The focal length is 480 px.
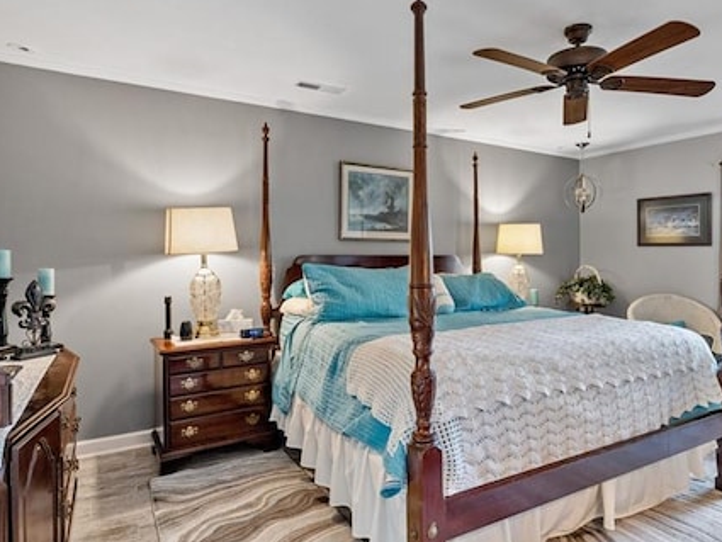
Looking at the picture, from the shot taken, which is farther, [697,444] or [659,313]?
[659,313]

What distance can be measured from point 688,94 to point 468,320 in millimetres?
1806

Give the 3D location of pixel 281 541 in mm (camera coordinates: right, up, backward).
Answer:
(-369, -1289, -2335)

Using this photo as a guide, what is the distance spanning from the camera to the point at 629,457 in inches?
88.6

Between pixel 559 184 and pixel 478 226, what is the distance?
5.11ft

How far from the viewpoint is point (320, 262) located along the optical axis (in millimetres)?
3998

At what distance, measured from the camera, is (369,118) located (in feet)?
13.7

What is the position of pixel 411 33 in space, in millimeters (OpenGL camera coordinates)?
(286, 1293, -2546)

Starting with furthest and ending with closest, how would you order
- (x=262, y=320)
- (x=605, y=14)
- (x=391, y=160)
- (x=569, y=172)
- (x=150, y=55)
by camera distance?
1. (x=569, y=172)
2. (x=391, y=160)
3. (x=262, y=320)
4. (x=150, y=55)
5. (x=605, y=14)

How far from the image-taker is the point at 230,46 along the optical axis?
2.80 metres

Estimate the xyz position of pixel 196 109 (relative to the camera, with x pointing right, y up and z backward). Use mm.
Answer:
(-1186, 1183, -3570)

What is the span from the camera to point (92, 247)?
3.32 metres

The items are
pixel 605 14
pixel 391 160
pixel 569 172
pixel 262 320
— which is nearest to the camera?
pixel 605 14

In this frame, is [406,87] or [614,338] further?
[406,87]

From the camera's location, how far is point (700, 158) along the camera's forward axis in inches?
172

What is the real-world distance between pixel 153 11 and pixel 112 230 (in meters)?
1.53

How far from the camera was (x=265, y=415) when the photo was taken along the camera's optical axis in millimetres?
3290

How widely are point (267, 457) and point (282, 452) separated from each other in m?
0.11

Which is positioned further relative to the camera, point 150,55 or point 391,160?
point 391,160

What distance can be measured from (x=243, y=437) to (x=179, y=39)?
2449mm

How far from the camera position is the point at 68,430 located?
2.26 m

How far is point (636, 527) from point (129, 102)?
13.1ft

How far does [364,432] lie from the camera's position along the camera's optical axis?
2141mm
